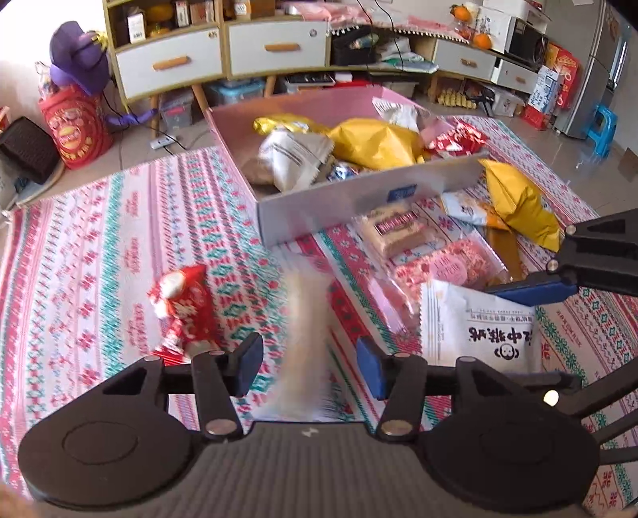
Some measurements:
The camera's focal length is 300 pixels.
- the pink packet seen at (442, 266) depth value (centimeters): 18.5
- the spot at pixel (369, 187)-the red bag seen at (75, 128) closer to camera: spot at pixel (369, 187)
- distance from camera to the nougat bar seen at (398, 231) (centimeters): 21.2
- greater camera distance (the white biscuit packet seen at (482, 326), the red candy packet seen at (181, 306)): red candy packet
